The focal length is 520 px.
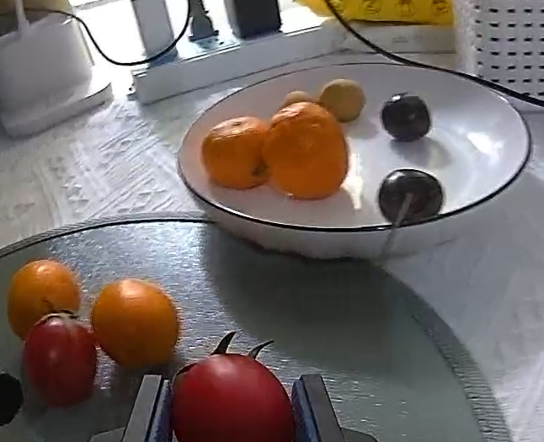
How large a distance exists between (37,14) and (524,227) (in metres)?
0.44

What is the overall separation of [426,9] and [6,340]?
1.223 feet

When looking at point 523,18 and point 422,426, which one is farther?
point 523,18

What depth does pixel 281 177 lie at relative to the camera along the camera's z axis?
23.4 cm

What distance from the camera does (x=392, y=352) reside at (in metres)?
0.18

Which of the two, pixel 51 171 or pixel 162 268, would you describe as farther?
pixel 51 171

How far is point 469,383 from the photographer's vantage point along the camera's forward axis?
162 millimetres

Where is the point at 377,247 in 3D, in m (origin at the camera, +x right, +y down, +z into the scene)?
(0.040, 0.010, 0.194)

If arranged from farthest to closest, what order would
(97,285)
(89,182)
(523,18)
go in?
(89,182), (523,18), (97,285)

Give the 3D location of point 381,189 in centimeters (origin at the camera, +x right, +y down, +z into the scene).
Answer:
(4.6, -1.4, 21.4)

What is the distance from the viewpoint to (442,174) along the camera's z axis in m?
0.25

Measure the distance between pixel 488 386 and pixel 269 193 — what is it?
13.9 centimetres

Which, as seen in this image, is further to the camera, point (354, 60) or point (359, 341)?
point (354, 60)

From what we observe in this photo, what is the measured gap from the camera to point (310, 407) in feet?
0.34

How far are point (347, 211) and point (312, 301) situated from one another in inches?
2.07

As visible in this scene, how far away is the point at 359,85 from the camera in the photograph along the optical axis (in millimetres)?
304

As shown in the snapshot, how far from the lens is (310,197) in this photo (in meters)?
0.24

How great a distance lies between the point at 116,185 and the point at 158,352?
160mm

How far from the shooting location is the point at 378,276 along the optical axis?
0.21 m

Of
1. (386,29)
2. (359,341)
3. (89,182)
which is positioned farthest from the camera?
(386,29)

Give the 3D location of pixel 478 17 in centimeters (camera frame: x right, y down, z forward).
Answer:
(12.5, -12.2, 27.7)

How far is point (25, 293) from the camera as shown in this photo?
0.619ft
